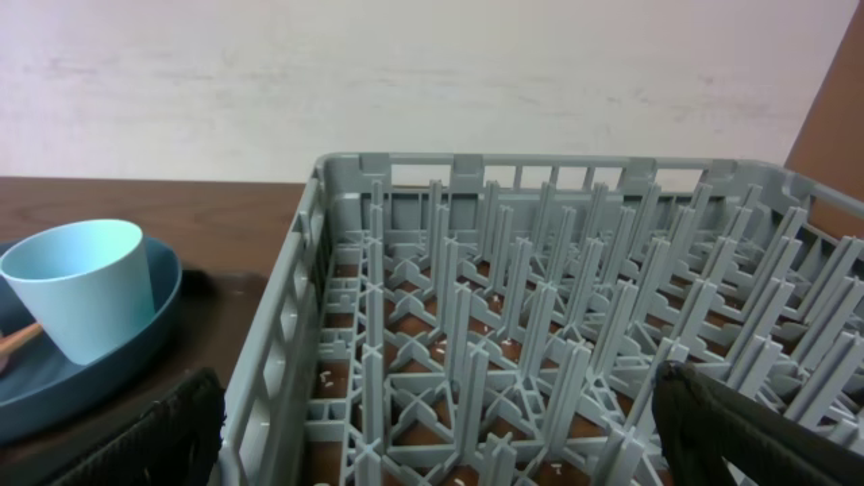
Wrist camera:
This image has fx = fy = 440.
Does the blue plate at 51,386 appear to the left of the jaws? Yes
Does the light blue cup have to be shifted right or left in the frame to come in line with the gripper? Right
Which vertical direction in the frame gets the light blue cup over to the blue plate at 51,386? Down
